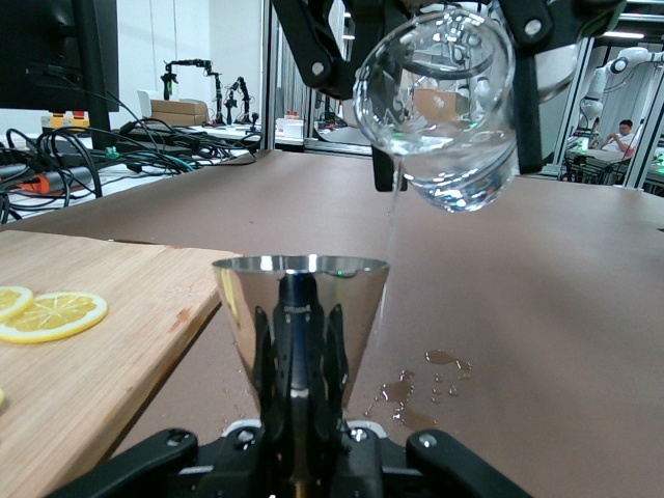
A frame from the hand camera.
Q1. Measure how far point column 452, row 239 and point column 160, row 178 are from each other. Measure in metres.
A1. roughly 0.55 metres

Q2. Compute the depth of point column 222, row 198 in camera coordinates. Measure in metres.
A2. Roughly 0.66 metres.

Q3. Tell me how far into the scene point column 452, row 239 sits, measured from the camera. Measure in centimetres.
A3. Approximately 55 centimetres.

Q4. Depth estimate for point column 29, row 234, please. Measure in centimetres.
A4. Its depth is about 39 centimetres.

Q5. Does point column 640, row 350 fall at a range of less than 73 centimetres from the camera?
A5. Yes.

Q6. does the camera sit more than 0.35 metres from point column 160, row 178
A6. Yes.

